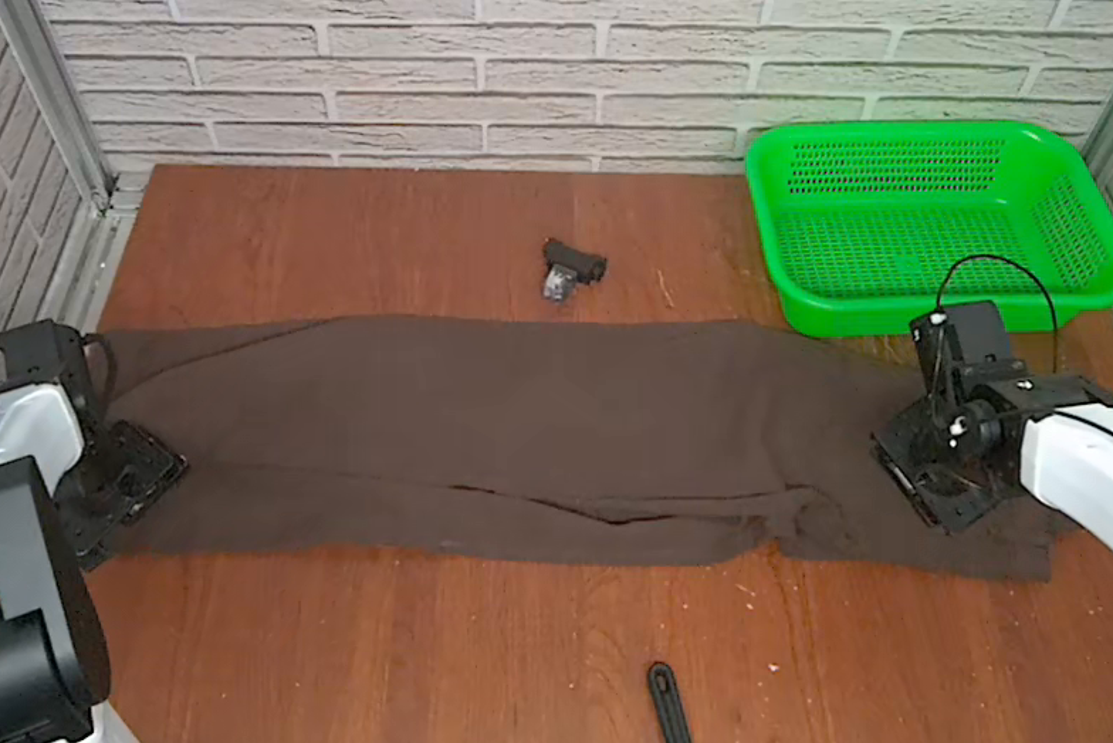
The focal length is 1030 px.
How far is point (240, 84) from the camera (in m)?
1.173
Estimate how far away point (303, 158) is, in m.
1.250
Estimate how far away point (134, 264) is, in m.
1.166
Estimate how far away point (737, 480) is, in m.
0.957
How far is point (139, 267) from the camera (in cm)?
116.4
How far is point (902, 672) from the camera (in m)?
0.880
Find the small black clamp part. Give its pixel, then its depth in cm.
(564, 267), 113.8 cm
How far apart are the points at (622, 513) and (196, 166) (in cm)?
68.6
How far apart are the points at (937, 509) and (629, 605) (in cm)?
27.7
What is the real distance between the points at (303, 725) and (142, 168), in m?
0.711
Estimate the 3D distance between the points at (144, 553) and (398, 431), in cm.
25.2
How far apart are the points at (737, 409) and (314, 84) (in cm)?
59.5
